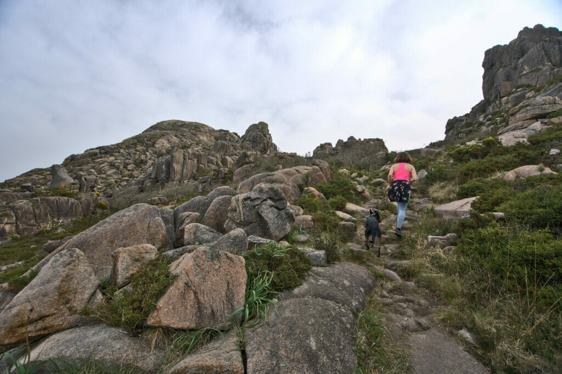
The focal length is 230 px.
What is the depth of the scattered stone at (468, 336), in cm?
303.1
